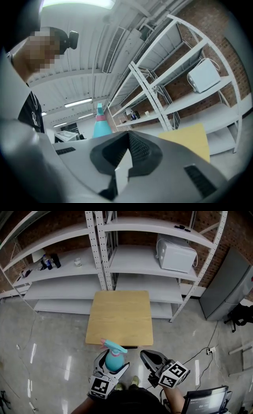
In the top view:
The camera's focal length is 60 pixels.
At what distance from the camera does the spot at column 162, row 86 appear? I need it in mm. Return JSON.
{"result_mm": 1183}
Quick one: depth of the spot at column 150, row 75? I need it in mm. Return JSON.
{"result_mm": 1342}
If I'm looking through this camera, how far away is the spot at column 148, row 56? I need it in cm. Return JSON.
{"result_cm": 78.5}
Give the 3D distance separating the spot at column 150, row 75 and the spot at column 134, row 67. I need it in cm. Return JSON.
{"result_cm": 58.6}
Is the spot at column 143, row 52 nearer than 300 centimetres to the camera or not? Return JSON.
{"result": true}
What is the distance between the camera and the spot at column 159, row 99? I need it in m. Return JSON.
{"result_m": 1.389}
